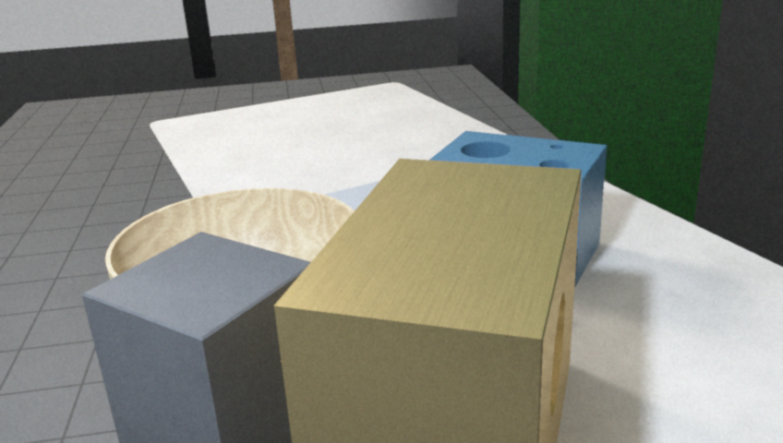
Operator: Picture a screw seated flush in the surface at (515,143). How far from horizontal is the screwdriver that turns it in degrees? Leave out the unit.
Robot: 90
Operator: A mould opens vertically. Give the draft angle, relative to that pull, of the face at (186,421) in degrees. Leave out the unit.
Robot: 0
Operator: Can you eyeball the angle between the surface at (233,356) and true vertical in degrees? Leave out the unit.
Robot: 0
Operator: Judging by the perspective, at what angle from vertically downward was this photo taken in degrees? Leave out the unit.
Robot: 65
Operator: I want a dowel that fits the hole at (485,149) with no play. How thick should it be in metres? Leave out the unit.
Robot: 0.03
